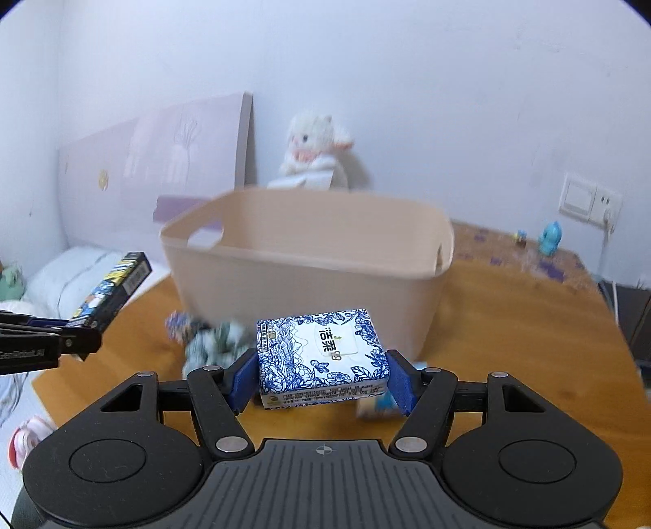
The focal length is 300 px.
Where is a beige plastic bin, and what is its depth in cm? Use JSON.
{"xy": [335, 270], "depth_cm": 22.2}
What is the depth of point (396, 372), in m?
0.116
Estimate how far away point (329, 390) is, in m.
0.124
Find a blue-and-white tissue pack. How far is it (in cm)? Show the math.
Location: (315, 359)
Opposite edges: (259, 365), (382, 351)
Span in pixels = sqrt((382 - 259)**2 + (365 - 351)**2) = 124 px
Physical span ~ 5.5 cm
Depth = focal length * physical span / span in pixels = 300 * 5.5 / 124 = 13.3 cm
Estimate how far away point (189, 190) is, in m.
0.800
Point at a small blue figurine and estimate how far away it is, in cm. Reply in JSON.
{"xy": [548, 241], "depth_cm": 51.8}
